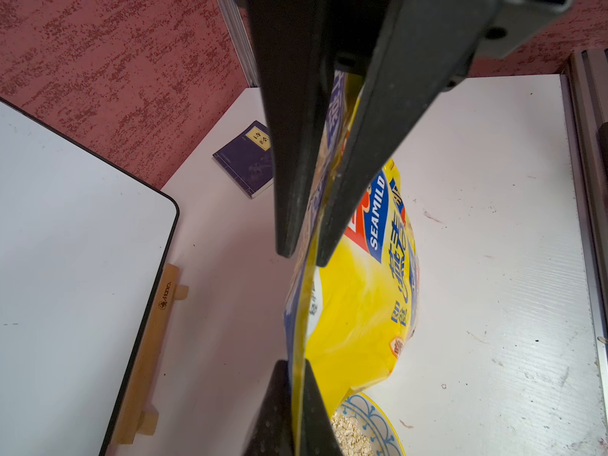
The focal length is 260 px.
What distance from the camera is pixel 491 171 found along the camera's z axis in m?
0.39

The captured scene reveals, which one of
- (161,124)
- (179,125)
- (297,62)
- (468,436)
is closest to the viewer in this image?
(297,62)

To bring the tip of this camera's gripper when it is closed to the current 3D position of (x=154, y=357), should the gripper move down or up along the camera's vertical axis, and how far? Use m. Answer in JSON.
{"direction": "down", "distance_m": 0.096}

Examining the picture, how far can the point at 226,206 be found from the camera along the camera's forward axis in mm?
485

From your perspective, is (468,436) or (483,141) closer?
(468,436)

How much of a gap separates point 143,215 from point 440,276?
420 millimetres

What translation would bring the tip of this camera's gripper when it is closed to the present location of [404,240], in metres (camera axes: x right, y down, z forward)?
(0.082, -0.041, 0.109)

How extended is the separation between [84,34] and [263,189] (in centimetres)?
38.4

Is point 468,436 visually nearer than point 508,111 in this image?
Yes

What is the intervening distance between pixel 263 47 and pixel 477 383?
12.75 inches

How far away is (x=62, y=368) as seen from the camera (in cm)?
24.5

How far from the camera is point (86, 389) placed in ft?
0.83

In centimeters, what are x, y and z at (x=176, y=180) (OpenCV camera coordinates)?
(-29.1, -10.1, 57.0)

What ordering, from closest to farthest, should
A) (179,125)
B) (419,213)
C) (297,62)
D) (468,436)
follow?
(297,62)
(468,436)
(419,213)
(179,125)

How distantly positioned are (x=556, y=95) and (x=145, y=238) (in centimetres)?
69.9

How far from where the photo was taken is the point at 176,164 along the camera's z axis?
2.022 feet

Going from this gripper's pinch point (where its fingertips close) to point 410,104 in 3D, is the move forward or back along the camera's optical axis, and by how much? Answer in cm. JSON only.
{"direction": "back", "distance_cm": 3.1}

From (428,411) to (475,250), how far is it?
18.6 centimetres

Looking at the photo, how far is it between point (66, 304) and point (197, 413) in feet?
0.61

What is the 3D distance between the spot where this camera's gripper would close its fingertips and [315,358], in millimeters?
23

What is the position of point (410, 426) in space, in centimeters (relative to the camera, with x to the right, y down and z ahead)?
(10.2, 17.9, 25.3)

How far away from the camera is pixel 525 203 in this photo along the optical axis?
1.162ft

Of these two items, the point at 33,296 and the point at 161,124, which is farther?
the point at 161,124

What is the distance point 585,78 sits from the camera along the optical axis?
0.46 m

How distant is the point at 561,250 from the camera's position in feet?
1.02

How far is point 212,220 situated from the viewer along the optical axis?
472mm

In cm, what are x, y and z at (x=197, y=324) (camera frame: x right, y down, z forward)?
(-15.3, 12.9, 36.1)
